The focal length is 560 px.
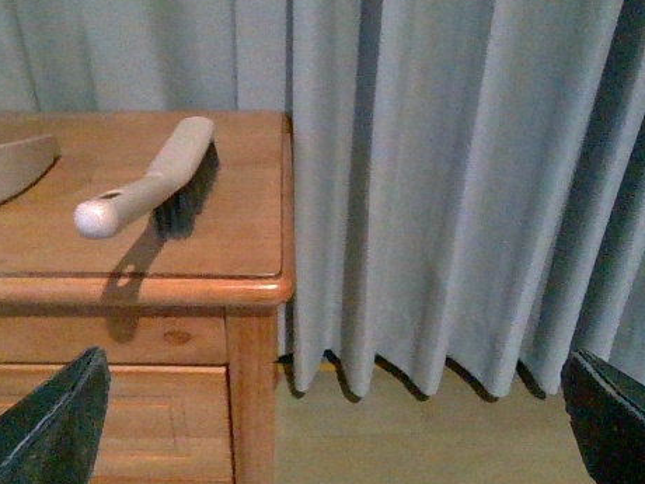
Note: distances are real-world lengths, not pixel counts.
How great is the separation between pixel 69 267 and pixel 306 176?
15.43 inches

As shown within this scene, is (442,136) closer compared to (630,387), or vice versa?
(630,387)

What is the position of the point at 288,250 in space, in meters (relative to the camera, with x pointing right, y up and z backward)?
(-0.030, -0.007, -0.487)

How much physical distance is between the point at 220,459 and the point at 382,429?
44.7 centimetres

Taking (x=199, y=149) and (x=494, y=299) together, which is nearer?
(x=199, y=149)

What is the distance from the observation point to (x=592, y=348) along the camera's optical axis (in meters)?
0.948

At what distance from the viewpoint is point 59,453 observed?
0.080 m

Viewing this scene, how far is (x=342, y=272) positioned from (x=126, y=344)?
0.478 metres

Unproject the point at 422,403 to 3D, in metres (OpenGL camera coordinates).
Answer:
(0.174, -0.282, -0.987)

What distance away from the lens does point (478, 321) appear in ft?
3.173

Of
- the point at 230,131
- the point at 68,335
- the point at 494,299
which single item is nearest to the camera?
the point at 68,335

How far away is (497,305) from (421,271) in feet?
0.451

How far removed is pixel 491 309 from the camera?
3.097 ft

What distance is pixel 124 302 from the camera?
41.9 cm

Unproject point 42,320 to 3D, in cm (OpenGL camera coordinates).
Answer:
(-22.9, -6.4, -44.1)

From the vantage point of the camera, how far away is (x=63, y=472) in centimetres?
8.2

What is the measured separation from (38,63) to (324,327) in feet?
1.896

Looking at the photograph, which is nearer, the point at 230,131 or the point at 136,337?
the point at 136,337

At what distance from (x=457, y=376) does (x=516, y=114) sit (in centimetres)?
51.0

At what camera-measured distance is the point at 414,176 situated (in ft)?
2.712

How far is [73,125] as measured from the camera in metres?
0.685

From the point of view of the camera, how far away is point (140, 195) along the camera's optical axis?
39.8cm

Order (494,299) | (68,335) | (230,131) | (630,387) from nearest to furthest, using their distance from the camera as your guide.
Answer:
1. (630,387)
2. (68,335)
3. (230,131)
4. (494,299)
